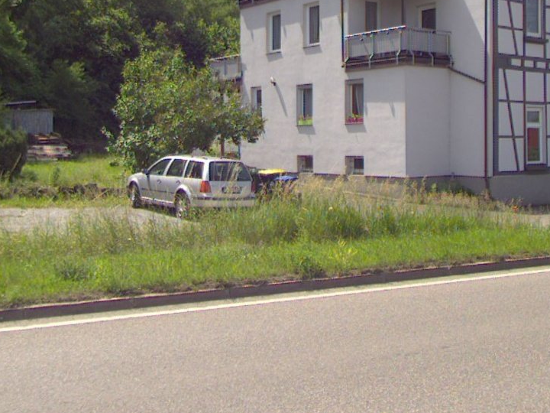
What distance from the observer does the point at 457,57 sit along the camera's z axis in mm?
26279

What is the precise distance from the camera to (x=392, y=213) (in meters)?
11.8

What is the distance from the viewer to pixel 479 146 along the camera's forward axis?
2580 cm

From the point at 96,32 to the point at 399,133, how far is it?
24.8 m

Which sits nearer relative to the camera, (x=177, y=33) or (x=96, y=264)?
(x=96, y=264)

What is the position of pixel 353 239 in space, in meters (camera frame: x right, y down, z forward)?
(0.97, 0.39, 9.55)

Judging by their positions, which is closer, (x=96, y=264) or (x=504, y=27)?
(x=96, y=264)

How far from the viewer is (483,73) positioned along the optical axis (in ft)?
83.6

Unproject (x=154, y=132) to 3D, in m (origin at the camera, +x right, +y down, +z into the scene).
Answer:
(-3.46, -2.01, 21.17)

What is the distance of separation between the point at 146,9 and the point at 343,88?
27.0m

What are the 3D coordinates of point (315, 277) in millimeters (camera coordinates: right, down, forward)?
(408, 705, 8044)

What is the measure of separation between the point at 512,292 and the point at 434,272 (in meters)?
1.29

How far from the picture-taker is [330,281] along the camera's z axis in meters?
8.13

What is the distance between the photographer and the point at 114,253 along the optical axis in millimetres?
8319

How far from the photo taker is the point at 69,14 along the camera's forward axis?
46.4 m

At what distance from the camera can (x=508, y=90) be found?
26178mm

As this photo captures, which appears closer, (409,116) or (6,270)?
(6,270)

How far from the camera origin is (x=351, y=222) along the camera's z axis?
1132 cm

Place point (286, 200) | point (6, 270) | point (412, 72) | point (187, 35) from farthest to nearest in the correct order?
point (187, 35)
point (412, 72)
point (286, 200)
point (6, 270)

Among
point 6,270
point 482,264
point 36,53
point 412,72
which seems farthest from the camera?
point 36,53

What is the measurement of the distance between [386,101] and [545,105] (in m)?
6.19

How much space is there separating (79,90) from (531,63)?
25.2m

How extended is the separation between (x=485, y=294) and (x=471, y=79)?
63.5 ft
